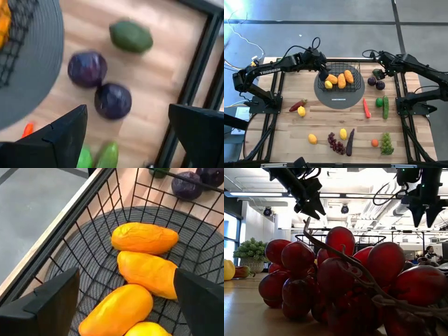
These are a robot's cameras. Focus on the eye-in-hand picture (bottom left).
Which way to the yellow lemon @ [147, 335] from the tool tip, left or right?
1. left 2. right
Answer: 2.
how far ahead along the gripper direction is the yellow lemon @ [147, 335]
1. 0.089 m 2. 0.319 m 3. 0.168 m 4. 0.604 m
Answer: 1.
